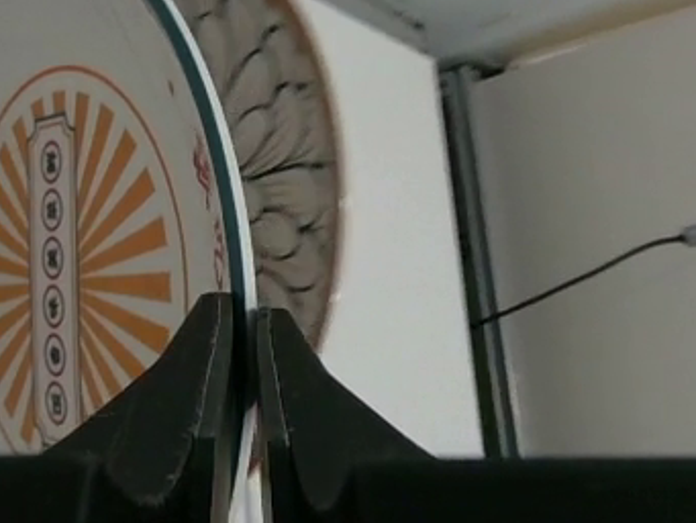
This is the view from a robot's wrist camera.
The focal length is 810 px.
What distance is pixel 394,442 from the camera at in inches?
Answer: approximately 3.5 inches
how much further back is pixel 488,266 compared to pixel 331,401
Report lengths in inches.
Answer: approximately 34.1 inches
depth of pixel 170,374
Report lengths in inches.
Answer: approximately 4.1 inches
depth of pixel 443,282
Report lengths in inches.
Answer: approximately 27.9 inches
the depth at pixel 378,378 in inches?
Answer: approximately 23.6 inches
